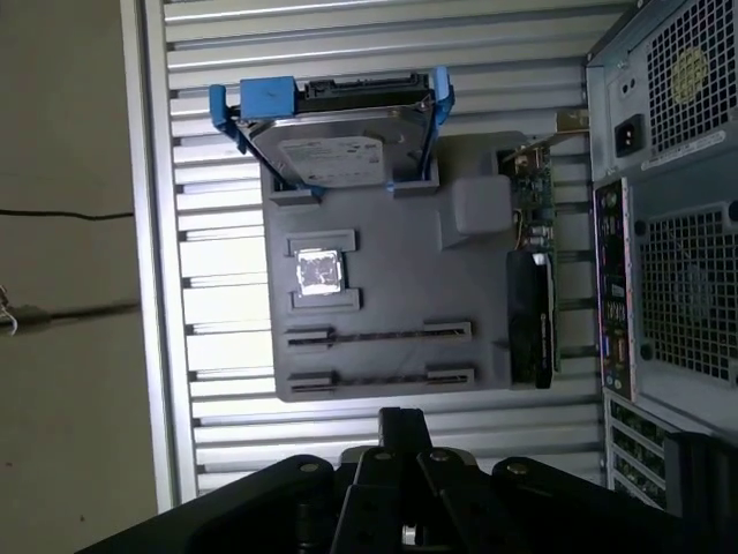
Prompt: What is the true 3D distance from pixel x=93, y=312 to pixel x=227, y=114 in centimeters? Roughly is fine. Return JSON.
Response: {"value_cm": 50}

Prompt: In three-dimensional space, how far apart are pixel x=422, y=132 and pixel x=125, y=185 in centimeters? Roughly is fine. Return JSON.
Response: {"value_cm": 116}

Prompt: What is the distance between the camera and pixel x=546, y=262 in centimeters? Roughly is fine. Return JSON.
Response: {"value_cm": 29}

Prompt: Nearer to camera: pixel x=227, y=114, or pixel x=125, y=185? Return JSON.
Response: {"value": "pixel x=227, y=114"}

